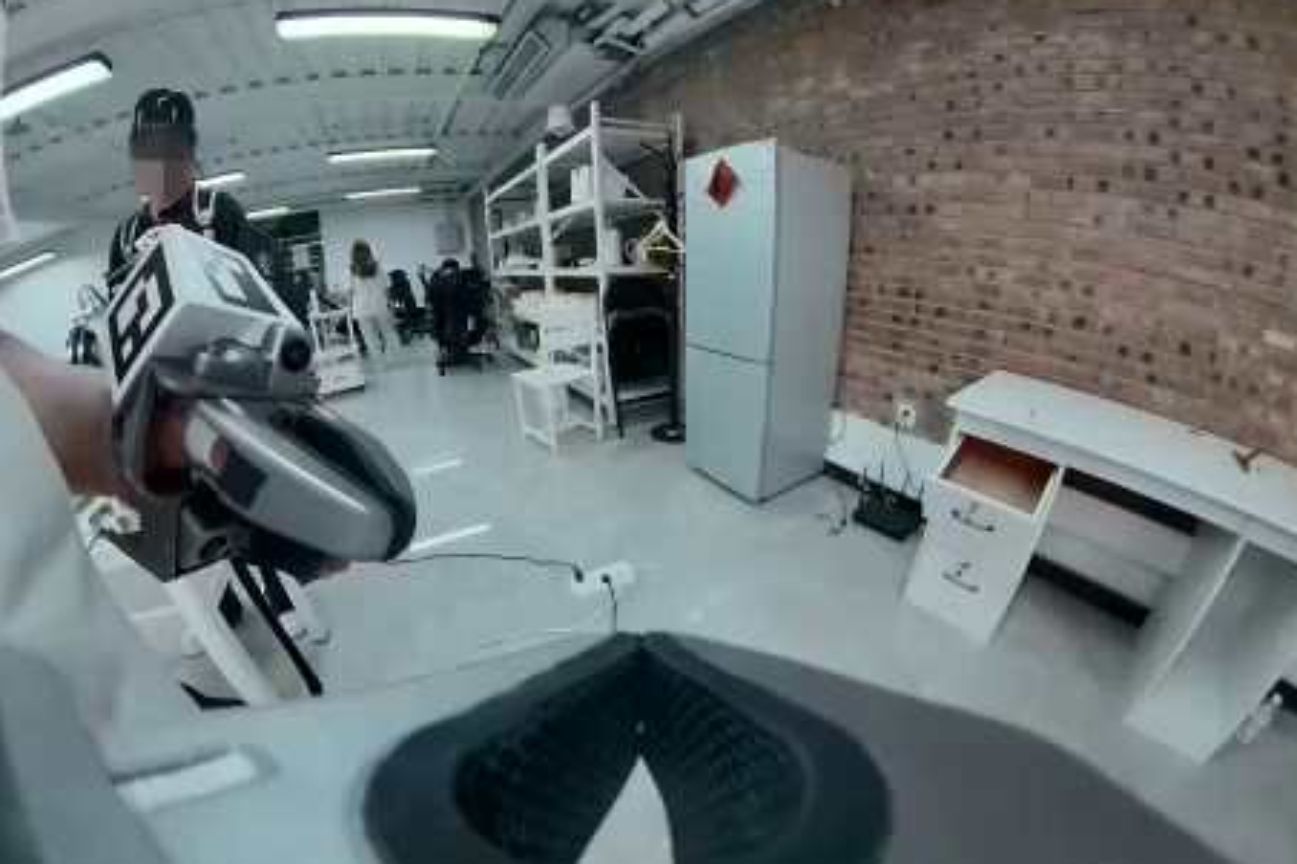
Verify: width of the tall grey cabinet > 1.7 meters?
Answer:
No.
